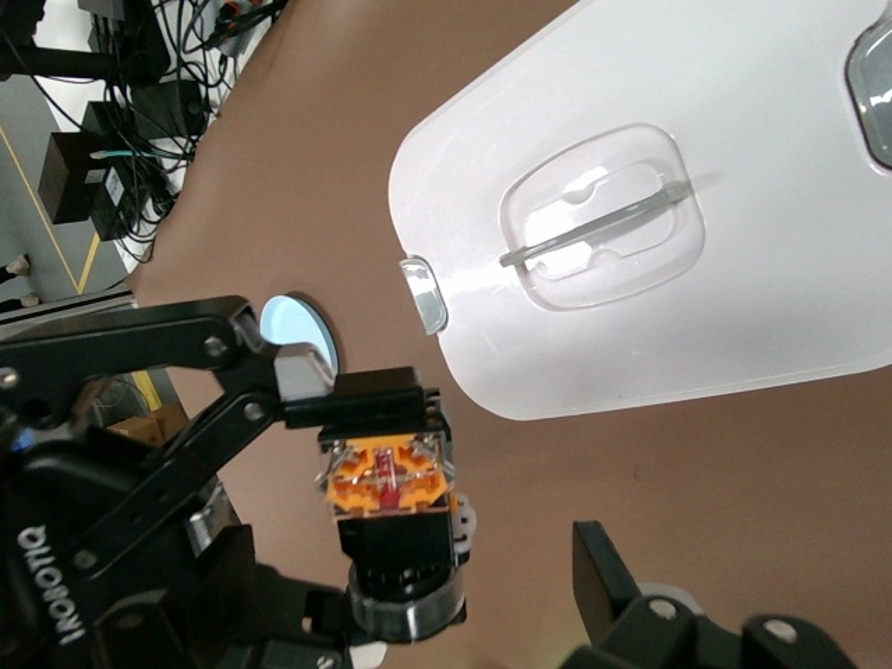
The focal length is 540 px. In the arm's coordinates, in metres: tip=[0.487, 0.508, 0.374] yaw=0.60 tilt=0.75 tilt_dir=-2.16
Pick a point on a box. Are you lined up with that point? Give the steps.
Box: pixel (725, 251)
Where the gripper would land if lowered straight down: (675, 329)
Gap right in the image: about 0.020 m
Gap up in the image: about 0.051 m
Image right, in the arm's axes = (cos(yaw), sin(yaw)) = (cos(0.60), sin(0.60)) = (0.825, 0.565)
Image up, in the arm's axes = (-sin(yaw), cos(yaw)) = (-0.565, 0.825)
Move = gap right * image right + gap up * image up = 0.020 * (0.825, 0.565) + 0.051 * (-0.565, 0.825) = (-0.012, 0.053) m
New position = tip + move = (0.487, 0.508) + (-0.012, 0.053) = (0.475, 0.561) m
Distance to move = sqrt((-0.012)^2 + 0.053^2) = 0.054 m
Lined up (within 0.02 m)? 0.054 >= 0.02, so no
